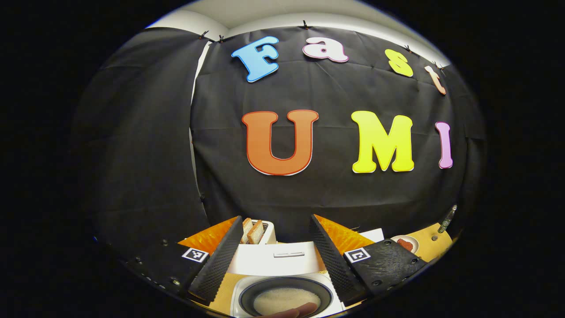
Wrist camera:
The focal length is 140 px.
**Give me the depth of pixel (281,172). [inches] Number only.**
21.1

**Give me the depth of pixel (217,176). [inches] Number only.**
22.6

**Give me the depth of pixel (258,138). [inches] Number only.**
21.3

